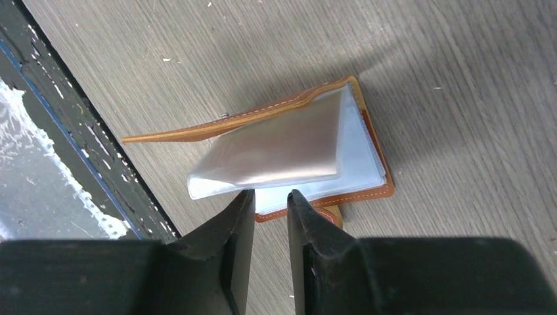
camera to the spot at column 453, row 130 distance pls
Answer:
~15.1 cm
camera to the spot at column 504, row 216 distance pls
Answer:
~15.8 cm
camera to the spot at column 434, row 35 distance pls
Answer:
~13.8 cm
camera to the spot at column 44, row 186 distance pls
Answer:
~39.3 cm
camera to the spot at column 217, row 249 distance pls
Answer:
~7.1 cm
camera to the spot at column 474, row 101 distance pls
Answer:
~14.2 cm
